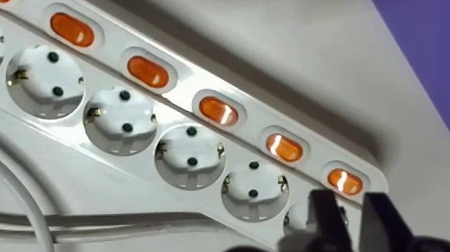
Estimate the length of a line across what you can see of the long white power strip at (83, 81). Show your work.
True size ≈ 7.3 cm
Edges: (52, 139), (118, 19)
Size in pixels = sqrt((118 - 52)^2 + (139 - 19)^2) = 137 px
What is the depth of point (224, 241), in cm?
35.7
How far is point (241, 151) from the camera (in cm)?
29.1
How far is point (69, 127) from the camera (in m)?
0.280
